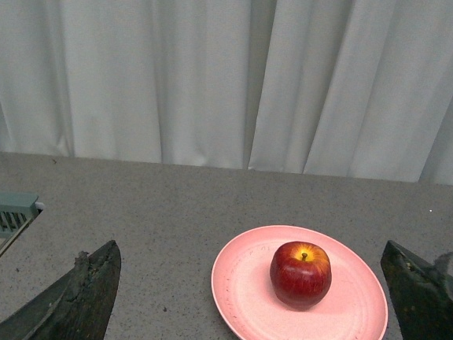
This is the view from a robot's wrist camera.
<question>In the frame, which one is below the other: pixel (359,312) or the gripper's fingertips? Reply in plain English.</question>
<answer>Pixel (359,312) appears below the gripper's fingertips in the frame.</answer>
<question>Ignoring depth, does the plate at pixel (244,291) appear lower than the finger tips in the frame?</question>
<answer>Yes.</answer>
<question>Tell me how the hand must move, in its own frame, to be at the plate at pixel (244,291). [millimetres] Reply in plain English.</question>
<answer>The hand-frame displacement from the fingertips to the plate at pixel (244,291) is 24 millimeters right, 260 millimeters down and 223 millimeters forward.</answer>
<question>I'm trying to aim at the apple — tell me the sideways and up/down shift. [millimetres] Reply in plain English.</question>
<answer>The alignment correction needed for the apple in the tool frame is 87 millimeters right and 201 millimeters down.</answer>
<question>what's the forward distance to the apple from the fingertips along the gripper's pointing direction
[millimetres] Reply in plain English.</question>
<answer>In the pointing direction, the distance still to close between the jaws and the apple is 196 millimeters.</answer>
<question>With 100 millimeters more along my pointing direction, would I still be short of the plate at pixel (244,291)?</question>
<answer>yes</answer>
